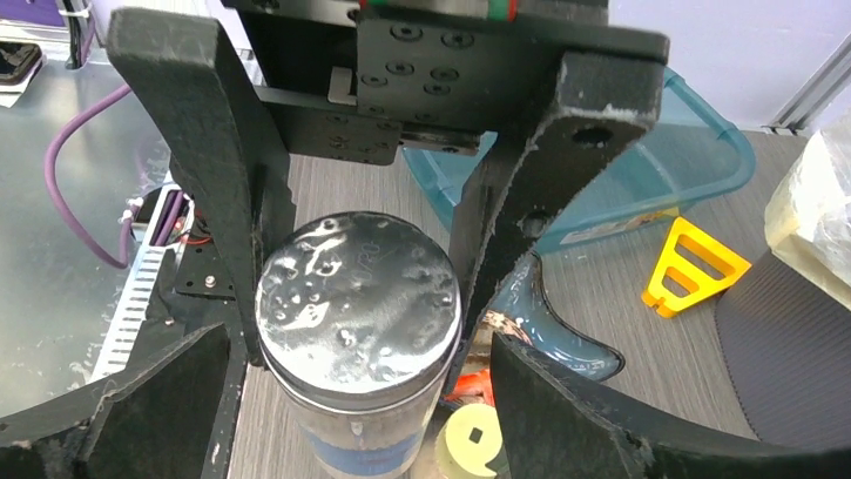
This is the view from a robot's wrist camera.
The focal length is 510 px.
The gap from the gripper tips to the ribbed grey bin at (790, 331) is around 436mm.
